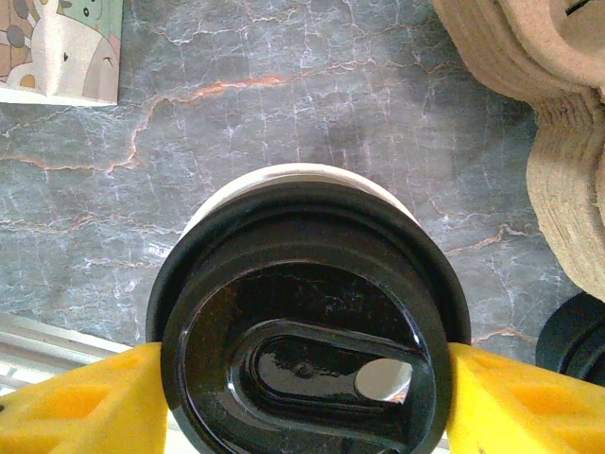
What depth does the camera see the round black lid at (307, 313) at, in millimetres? It's roughly 85 mm from the lens.
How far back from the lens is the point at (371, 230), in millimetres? Approximately 90 mm.
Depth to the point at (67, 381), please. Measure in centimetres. Approximately 7.2 cm.
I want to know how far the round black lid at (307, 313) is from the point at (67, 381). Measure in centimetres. ~5.0 cm
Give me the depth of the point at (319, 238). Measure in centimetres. The point at (319, 238) sits about 8.1 cm away.
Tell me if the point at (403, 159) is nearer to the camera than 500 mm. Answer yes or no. Yes
